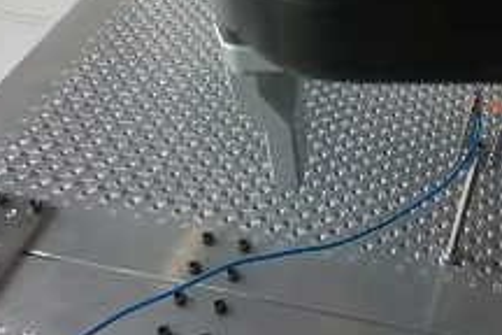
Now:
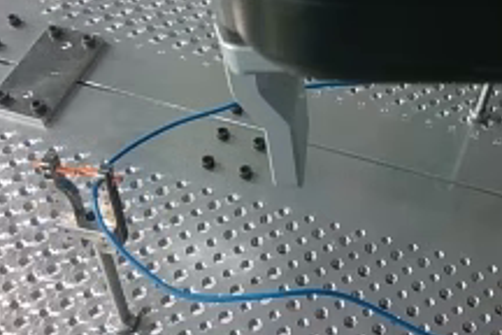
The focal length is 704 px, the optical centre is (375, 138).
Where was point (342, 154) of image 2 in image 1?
[310, 311]
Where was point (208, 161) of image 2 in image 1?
[163, 332]
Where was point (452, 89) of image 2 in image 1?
[420, 229]
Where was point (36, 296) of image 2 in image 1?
out of view
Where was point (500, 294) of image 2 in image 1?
out of view
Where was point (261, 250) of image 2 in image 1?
out of view
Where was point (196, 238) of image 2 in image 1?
out of view
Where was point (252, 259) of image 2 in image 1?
out of view
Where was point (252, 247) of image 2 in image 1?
out of view
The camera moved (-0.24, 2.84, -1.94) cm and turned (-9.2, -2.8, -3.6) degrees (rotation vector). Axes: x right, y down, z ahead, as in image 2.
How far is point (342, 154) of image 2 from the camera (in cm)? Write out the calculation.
Same point in image 1: (310, 311)
Lens distortion: small
Corrected for the turn = (310, 311) rotated by (9.2, 2.8, 3.6) degrees = (339, 191)
Parallax in y = 191 - 154 = 37 px
Pixels from centre = 191 - 138 = 53 px
Depth = (focal length × move down - pixels from centre × move ahead) / parallax = (704 × 2.84 - 53 × (-1.94)) / 37 = (1999.36 - (-102.82)) / 37 = 2102.18 / 37 = 56.8 cm
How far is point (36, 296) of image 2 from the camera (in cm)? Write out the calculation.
Same point in image 1: out of view, so can't triangulate
Depth by eye ≈ 46.5 cm
